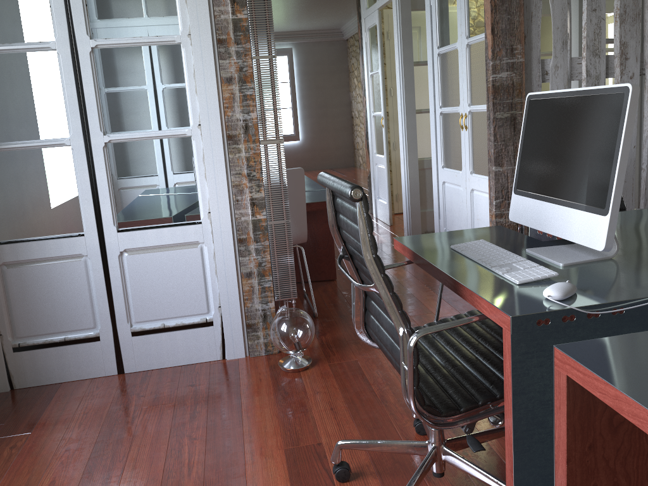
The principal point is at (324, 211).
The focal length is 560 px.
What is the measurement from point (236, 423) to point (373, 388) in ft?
2.00

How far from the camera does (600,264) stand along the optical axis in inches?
61.1

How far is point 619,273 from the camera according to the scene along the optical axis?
146cm

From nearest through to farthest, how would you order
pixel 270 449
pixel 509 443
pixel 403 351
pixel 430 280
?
pixel 509 443, pixel 403 351, pixel 270 449, pixel 430 280

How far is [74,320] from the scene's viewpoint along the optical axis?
2731 mm

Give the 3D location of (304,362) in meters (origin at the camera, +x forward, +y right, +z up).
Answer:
(2.71, -0.09, -0.73)

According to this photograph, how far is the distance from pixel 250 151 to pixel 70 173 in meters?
0.85

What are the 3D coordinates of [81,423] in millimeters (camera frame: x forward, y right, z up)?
(2353, -1016, -890)

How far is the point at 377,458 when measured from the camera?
1.96 metres

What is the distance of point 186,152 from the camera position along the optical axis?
270 cm

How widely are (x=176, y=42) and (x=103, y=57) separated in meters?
0.34

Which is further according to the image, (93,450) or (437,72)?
(437,72)

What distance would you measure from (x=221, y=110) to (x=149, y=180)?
482 mm

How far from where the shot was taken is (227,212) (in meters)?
2.76

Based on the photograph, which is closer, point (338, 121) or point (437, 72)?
point (437, 72)

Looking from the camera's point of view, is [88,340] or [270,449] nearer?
[270,449]

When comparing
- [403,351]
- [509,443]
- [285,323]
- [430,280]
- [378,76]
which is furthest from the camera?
[378,76]

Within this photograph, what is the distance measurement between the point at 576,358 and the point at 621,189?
57cm

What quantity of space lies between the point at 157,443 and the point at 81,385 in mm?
767

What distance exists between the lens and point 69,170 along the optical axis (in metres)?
2.62

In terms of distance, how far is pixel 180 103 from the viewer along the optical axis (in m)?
2.66

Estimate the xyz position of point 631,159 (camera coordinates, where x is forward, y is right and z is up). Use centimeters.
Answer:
(304, 167, 28)

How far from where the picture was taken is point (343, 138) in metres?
12.6
